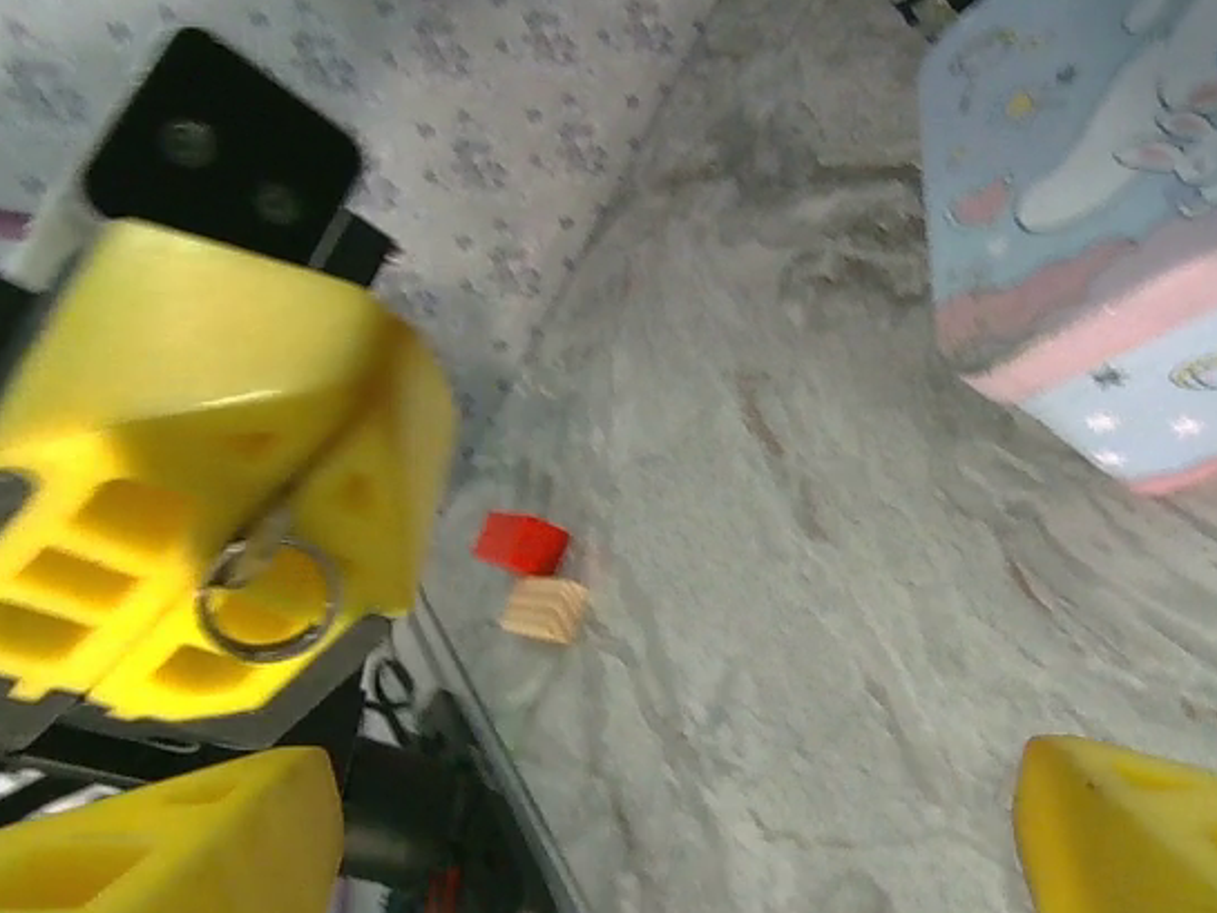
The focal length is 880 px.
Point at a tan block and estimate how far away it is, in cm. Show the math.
Position in the image: (543, 614)
Endpoints: (535, 641), (555, 577)
Size in the image = sqrt((555 - 535)**2 + (641 - 577)**2) = 67 px
Real size ~ 3.4 cm
Distance = focal length * real size / size in the image = 880 * 3.4 / 67 = 44.7 cm
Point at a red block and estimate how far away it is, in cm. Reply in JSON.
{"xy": [521, 543], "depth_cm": 47.5}
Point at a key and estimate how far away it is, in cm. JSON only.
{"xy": [266, 585], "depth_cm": 10.2}
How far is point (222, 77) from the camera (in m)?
0.161
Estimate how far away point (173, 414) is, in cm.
8.5
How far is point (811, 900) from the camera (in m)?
0.253
